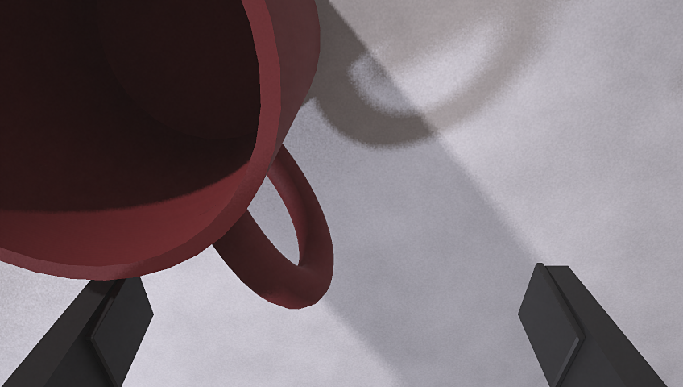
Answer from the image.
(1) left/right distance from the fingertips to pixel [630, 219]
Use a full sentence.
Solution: Measured left/right from the fingertips, pixel [630, 219] sits 11.0 centimetres to the right.
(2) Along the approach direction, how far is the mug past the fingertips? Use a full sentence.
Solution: The approach depth from the fingertips to the mug is about 4.9 centimetres.
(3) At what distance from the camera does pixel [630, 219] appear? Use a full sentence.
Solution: The distance from the camera to pixel [630, 219] is 15.9 centimetres.
